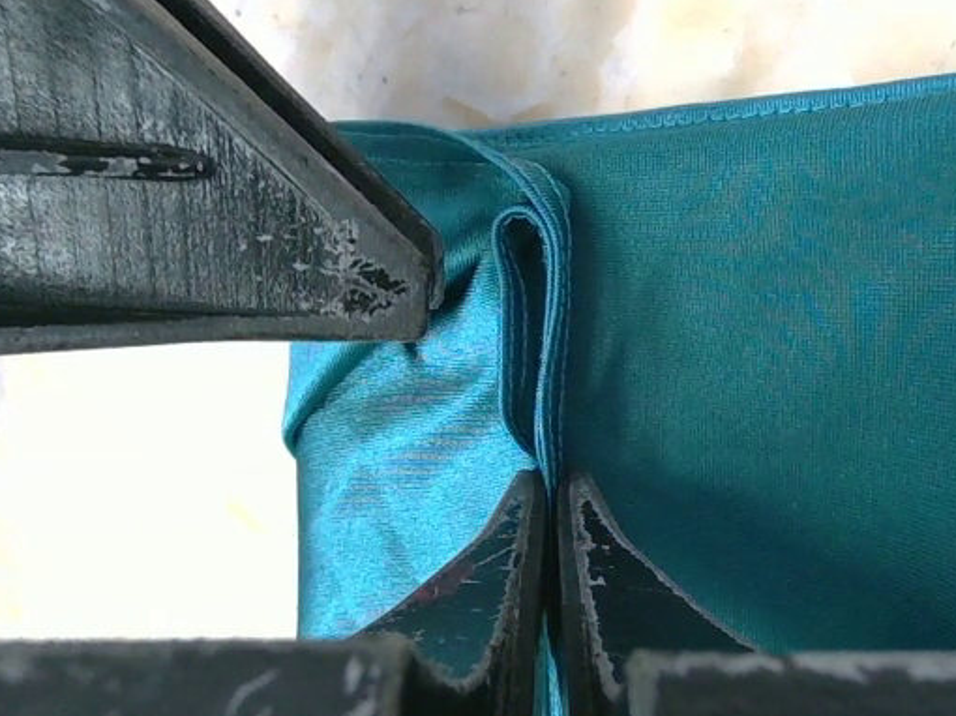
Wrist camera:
side-to-side offset of the cloth located at (872, 313) from fingertips
Reply in plain English.
=> The side-to-side move that centers the gripper on the cloth located at (872, 313) is 47 millimetres right.
